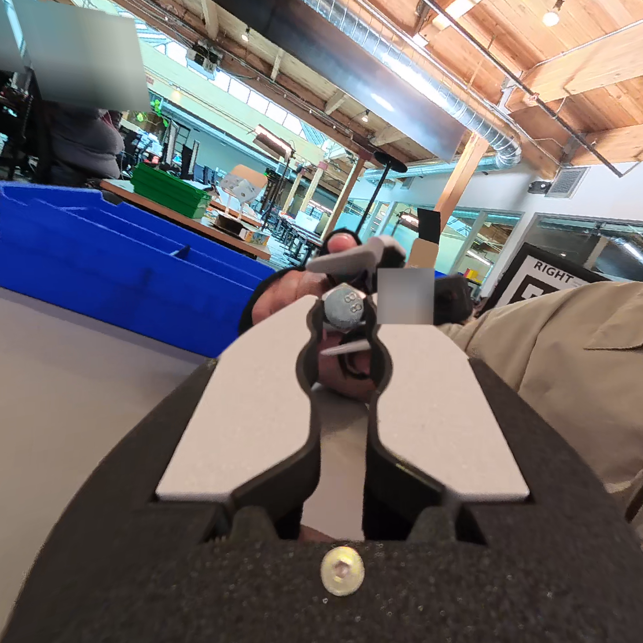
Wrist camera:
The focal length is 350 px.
Of the spot at pixel [94, 410] and the spot at pixel [116, 141], the one sitting further away is the spot at pixel [116, 141].
The camera is separated from the spot at pixel [561, 212] by 3.92 metres.
The direct distance between the spot at pixel [116, 141] and the spot at pixel [265, 28] works out to 2.65 metres.
Measured from the camera, the farther of the spot at pixel [105, 411] and the spot at pixel [481, 165] is the spot at pixel [481, 165].
The spot at pixel [94, 410] lies at a distance from the spot at pixel [561, 212] of about 4.90 metres.
In camera coordinates, the spot at pixel [265, 28] has a depth of 3.67 metres.
